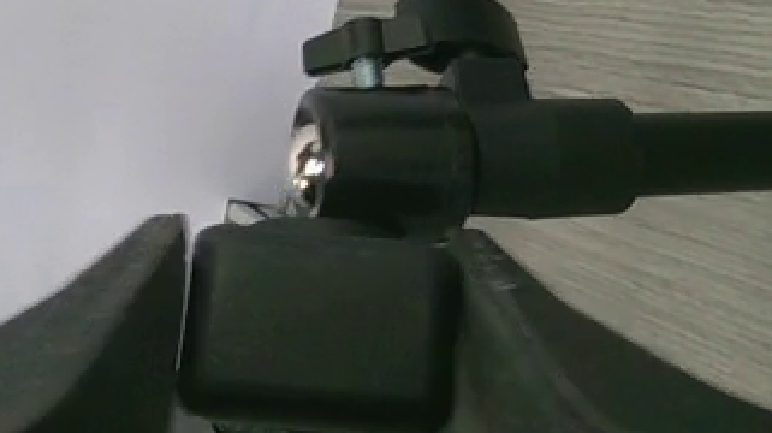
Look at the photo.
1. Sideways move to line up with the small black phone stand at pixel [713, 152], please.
Close to 7.5 cm to the right.
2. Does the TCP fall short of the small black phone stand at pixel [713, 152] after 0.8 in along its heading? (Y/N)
Y
